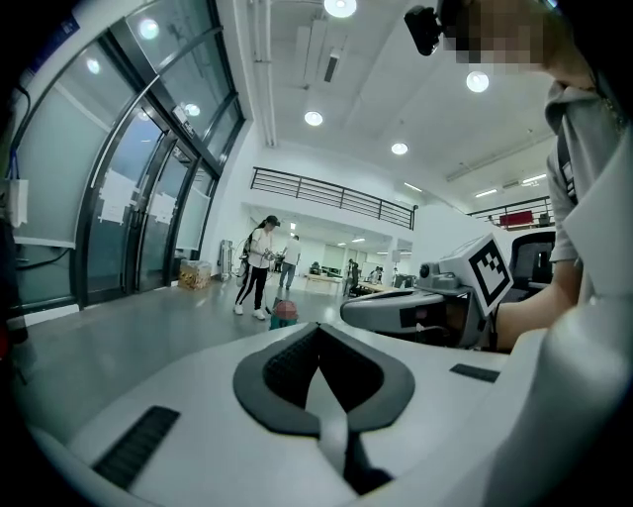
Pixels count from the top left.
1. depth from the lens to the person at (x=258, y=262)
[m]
About 2.10 m from the camera.
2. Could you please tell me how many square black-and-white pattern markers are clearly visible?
There is one square black-and-white pattern marker clearly visible.
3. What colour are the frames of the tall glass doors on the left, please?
The frames of the glass doors are black.
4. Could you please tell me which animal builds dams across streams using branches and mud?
A beaver
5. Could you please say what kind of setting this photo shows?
A large, bright indoor workspace
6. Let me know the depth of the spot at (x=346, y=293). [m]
Its depth is about 5.23 m.
